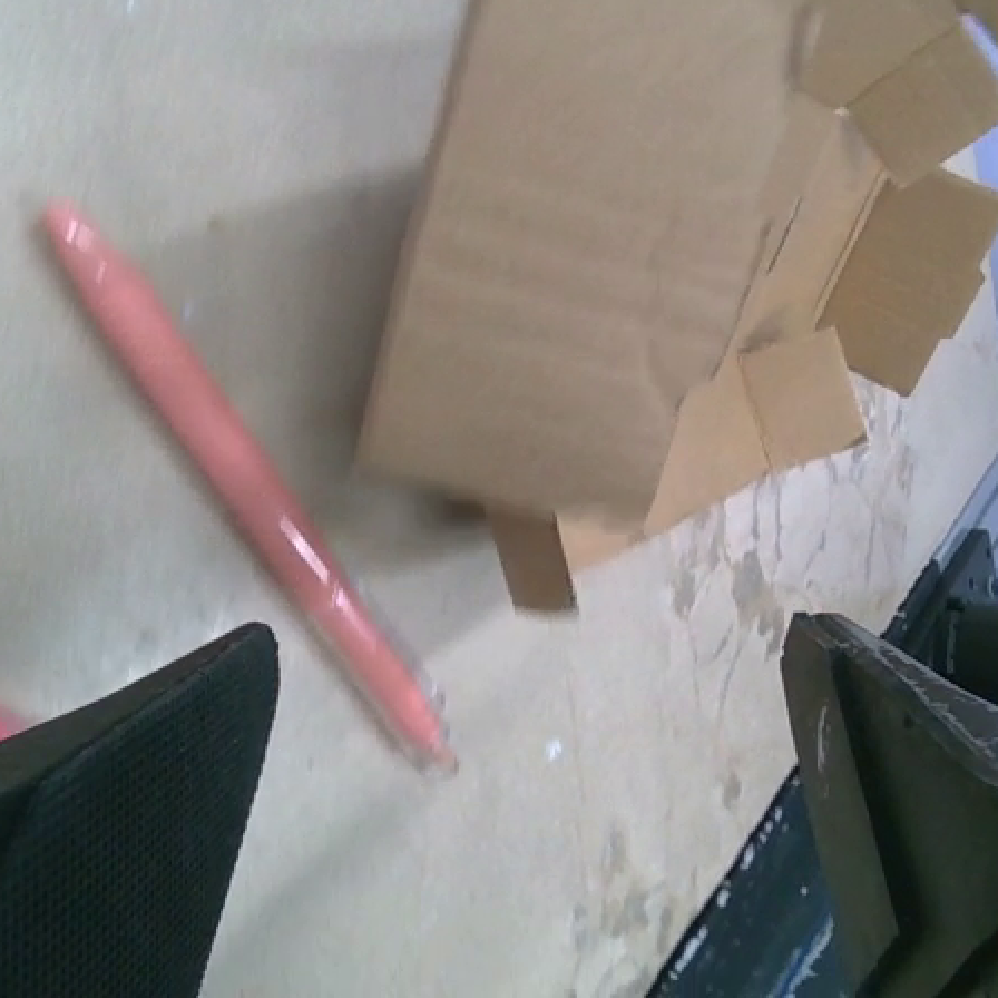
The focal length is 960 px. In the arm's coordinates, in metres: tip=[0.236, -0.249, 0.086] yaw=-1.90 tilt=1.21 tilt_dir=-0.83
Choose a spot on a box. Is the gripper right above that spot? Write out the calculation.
Box: at (702, 239)
Spot straight below the gripper: (252, 615)
Offset right in the image ≈ 0.025 m
Offset up in the image ≈ 0.066 m
Image right, in the arm's axes = (cos(yaw), sin(yaw)) = (cos(-1.90), sin(-1.90)) = (-0.323, -0.946)
Image up, in the arm's axes = (-sin(yaw), cos(yaw)) = (0.946, -0.323)
Move = offset right * image right + offset up * image up = 0.025 * (-0.323, -0.946) + 0.066 * (0.946, -0.323) = (0.054, -0.045) m
Goal = tip + move = (0.236, -0.249) + (0.054, -0.045) = (0.290, -0.294) m
Distance to move = sqrt(0.054^2 + (-0.045)^2) = 0.070 m
Lined up (within 0.02 m)? 0.070 >= 0.02, so no
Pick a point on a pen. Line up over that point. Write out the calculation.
Pen: at (159, 357)
Spot straight below the gripper: (252, 615)
Offset right in the image ≈ -0.028 m
Offset up in the image ≈ 0.047 m
Image right, in the arm's axes = (cos(yaw), sin(yaw)) = (cos(-1.90), sin(-1.90)) = (-0.323, -0.946)
Image up, in the arm's axes = (-sin(yaw), cos(yaw)) = (0.946, -0.323)
Move = offset right * image right + offset up * image up = -0.028 * (-0.323, -0.946) + 0.047 * (0.946, -0.323) = (0.054, 0.011) m
Goal = tip + move = (0.236, -0.249) + (0.054, 0.011) = (0.290, -0.238) m
Distance to move = sqrt(0.054^2 + 0.011^2) = 0.055 m
Lined up before moving (within 0.02 m)? 0.055 >= 0.02, so no
